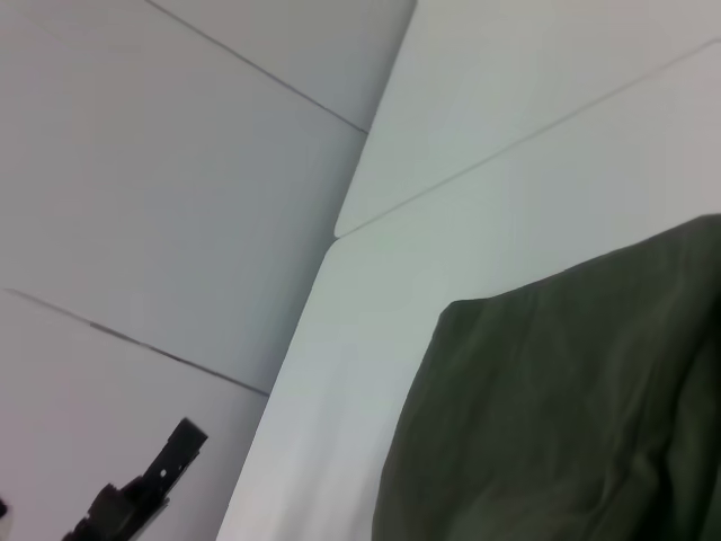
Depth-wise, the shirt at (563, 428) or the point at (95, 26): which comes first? shirt at (563, 428)
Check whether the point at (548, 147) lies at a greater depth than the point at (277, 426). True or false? False
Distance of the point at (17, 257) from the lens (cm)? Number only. 77.9
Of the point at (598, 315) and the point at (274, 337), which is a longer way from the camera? point at (274, 337)
